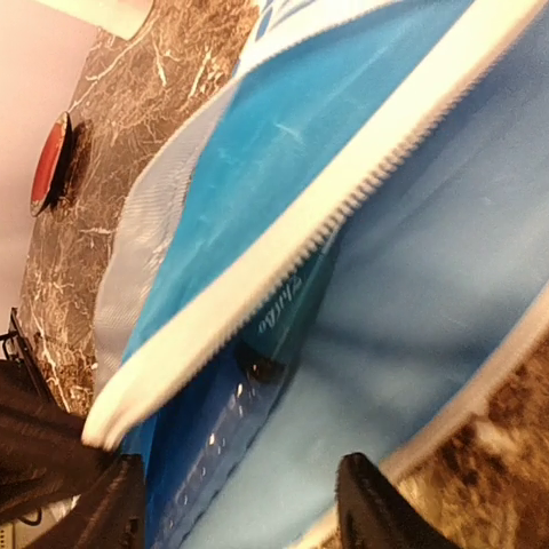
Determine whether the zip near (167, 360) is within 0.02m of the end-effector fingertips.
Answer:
no
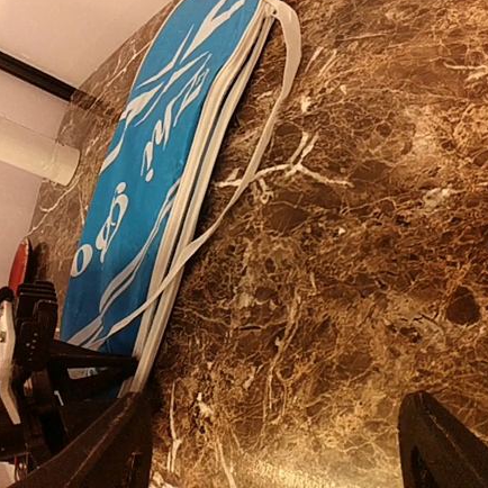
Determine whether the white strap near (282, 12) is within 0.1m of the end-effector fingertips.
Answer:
no
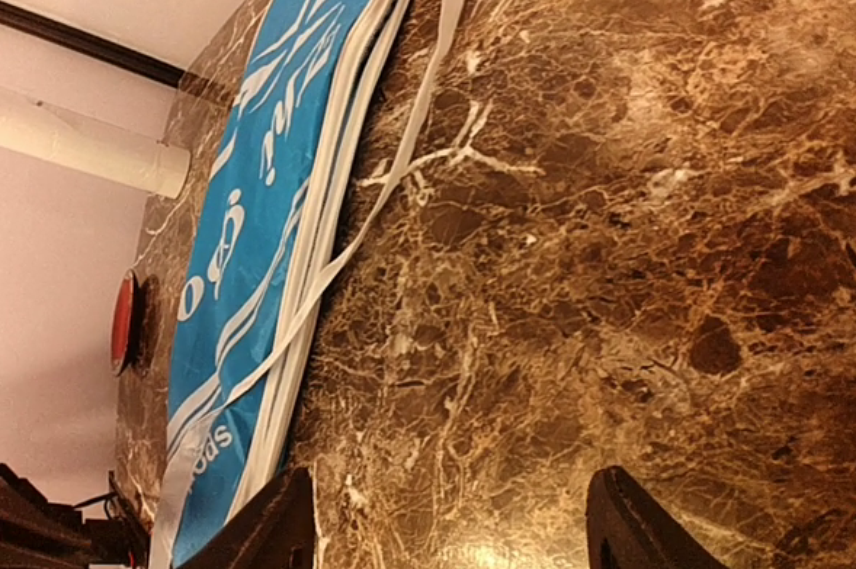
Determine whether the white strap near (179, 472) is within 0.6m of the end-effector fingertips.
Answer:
yes
